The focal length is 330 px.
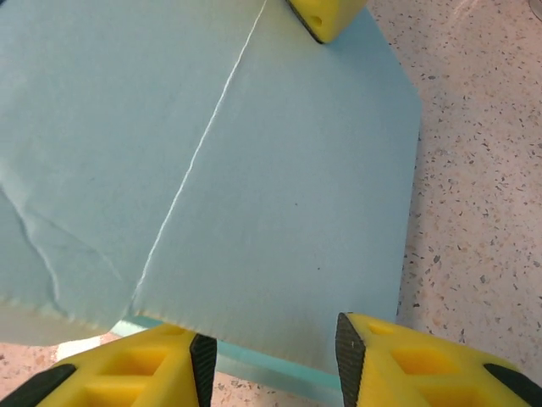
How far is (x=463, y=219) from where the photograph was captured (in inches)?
7.63

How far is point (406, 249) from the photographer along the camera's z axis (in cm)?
18.4

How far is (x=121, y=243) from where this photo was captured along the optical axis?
2.54 inches

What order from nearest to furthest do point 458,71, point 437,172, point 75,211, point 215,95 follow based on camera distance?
point 75,211, point 215,95, point 437,172, point 458,71

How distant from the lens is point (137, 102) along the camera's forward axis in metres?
0.071

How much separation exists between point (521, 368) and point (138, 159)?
0.653 ft

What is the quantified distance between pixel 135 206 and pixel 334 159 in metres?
0.070

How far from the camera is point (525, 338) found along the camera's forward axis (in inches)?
6.63

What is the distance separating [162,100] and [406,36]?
0.247 m

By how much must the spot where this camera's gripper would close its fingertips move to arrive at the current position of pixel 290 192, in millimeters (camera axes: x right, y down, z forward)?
(4, -39, 5)

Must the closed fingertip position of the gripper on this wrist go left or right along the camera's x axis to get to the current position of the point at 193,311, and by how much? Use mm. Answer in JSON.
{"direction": "left", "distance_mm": 19}

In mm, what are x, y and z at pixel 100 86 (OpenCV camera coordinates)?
(-35, -24, 66)

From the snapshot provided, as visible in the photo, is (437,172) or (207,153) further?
(437,172)

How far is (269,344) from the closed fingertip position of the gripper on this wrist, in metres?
0.007

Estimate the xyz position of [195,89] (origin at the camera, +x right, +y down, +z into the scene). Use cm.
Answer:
(-1.9, -2.8, 8.0)

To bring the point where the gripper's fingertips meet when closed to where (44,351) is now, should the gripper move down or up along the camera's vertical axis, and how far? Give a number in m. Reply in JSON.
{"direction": "down", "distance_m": 0.033}

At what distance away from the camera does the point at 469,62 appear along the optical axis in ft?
0.809

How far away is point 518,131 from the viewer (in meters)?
0.223

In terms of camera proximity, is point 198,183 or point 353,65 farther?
point 353,65

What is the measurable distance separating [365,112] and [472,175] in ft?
0.379

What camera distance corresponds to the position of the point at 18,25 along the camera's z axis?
0.188 ft

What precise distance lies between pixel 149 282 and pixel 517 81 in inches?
11.40

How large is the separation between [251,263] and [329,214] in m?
0.037

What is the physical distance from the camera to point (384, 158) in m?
0.141

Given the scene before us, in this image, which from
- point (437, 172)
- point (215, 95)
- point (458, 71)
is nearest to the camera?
point (215, 95)

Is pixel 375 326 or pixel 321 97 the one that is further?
pixel 321 97

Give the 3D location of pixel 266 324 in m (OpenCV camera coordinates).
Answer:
(-0.002, 0.031, 0.086)
